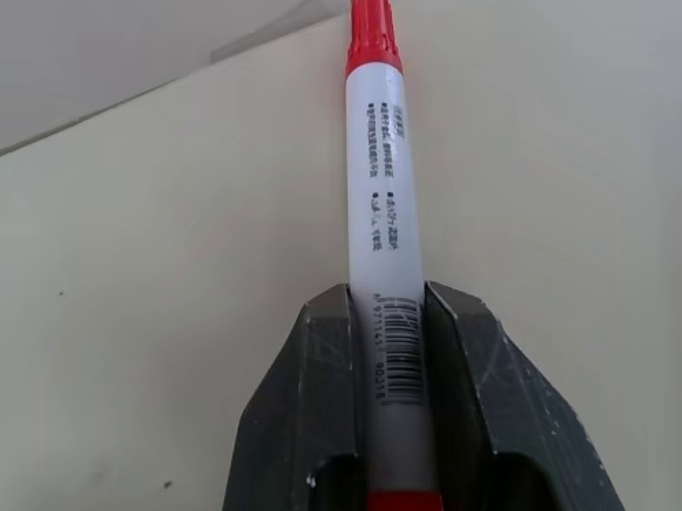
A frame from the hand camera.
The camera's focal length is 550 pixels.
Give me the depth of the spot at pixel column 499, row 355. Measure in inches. roughly 2.8 inches
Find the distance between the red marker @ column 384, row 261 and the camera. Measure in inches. roughly 3.8 inches
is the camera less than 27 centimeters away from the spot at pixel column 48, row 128 yes
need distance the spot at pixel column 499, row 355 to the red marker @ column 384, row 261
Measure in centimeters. roughly 3.1 centimeters
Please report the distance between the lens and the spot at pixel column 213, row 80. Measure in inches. roughly 5.5 inches
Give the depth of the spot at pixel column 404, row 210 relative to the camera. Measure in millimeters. roughly 104 millimeters
